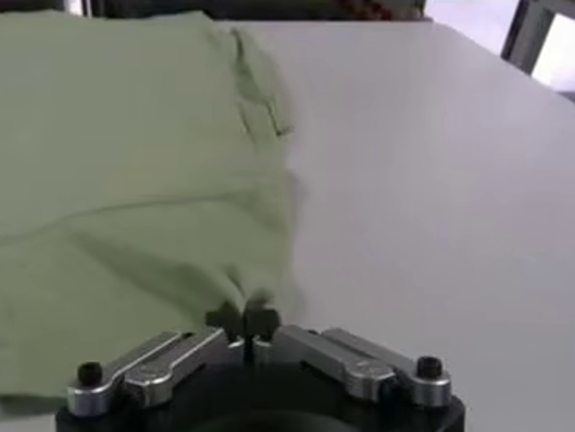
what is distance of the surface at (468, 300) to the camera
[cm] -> 27.6 centimetres
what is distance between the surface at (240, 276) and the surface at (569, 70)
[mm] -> 2447 millimetres
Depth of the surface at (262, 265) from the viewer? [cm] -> 27.1 centimetres
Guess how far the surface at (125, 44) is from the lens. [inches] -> 20.2 inches
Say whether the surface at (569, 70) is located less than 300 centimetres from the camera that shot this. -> yes
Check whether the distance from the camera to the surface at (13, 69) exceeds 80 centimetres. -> no
